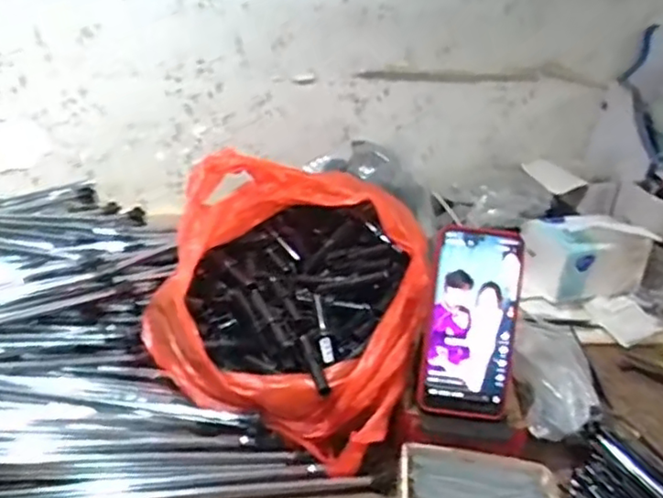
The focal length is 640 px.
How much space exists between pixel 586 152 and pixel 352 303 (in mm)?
586

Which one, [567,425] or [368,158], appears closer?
[567,425]

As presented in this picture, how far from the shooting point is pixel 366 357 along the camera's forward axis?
556 millimetres

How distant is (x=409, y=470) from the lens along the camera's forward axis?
548 millimetres

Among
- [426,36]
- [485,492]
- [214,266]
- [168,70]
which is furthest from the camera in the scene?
[426,36]

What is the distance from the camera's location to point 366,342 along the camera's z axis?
1.853 ft

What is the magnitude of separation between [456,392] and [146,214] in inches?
19.53

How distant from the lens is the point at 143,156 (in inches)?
32.68

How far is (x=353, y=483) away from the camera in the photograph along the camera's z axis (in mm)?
556

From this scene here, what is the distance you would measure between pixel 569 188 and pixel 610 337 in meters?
0.249

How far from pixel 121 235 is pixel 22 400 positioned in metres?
0.255

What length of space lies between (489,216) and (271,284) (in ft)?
1.152

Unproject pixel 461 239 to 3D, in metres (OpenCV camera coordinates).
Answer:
(0.116, -0.009, 0.572)

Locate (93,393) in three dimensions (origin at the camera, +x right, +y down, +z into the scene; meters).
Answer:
(-0.215, 0.131, 0.585)

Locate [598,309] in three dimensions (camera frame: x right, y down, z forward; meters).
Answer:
(0.344, 0.079, 0.832)

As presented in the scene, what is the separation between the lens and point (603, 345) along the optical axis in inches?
30.53

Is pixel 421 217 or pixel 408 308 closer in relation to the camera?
pixel 408 308

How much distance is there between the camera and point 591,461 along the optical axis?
1.949 feet

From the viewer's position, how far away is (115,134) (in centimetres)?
80.4

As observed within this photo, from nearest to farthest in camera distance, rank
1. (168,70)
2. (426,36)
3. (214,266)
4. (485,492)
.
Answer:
1. (485,492)
2. (214,266)
3. (168,70)
4. (426,36)

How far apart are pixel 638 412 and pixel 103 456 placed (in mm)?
546

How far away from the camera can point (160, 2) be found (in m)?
0.737

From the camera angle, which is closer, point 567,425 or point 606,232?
point 567,425
